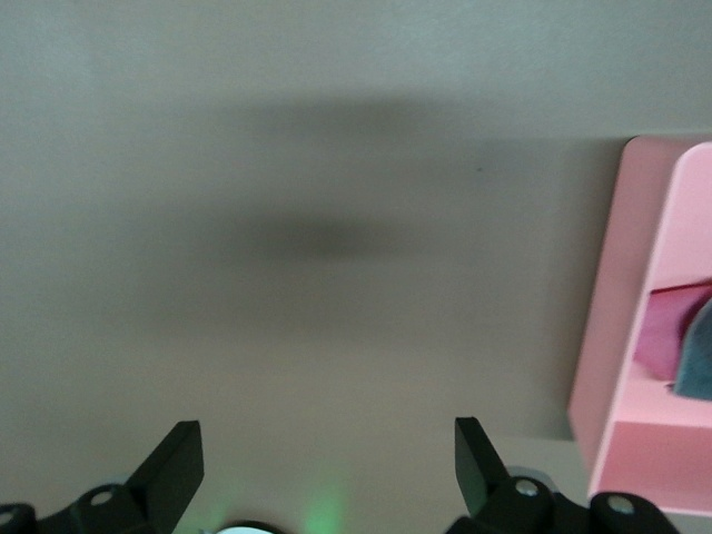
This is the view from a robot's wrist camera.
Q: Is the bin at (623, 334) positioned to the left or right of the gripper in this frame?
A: right
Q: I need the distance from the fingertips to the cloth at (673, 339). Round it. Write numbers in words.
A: thirty-seven centimetres
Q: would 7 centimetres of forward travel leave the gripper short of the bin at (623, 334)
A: yes
